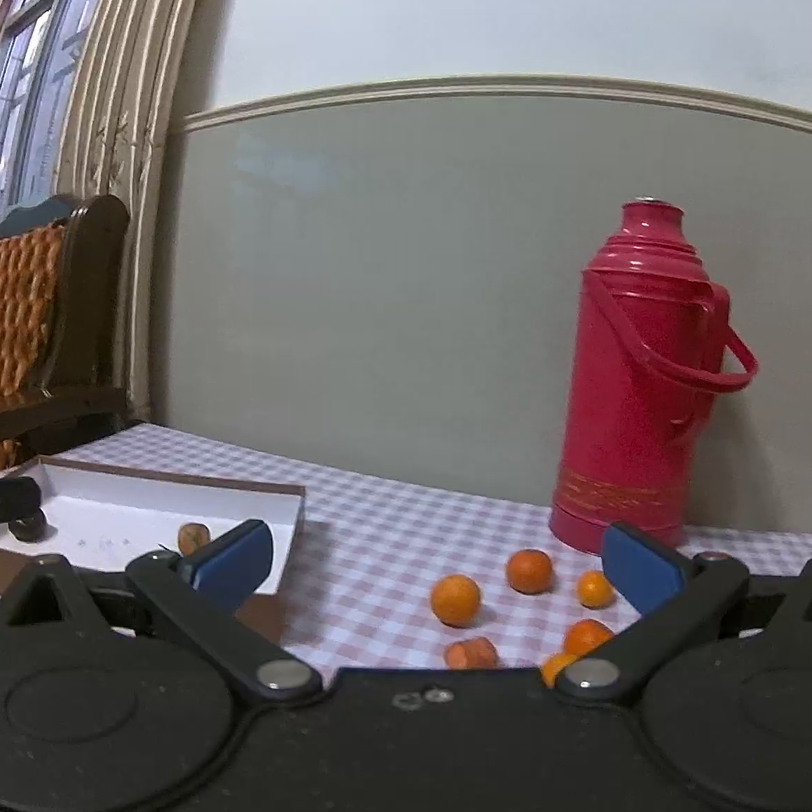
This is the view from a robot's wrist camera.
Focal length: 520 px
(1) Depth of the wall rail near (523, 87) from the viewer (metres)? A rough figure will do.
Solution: 0.61 m
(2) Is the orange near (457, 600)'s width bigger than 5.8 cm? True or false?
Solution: false
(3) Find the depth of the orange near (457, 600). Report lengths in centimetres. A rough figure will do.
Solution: 37 cm
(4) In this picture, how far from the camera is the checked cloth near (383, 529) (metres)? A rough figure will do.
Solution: 0.54 m
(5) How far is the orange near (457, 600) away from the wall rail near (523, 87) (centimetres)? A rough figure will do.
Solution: 63 cm
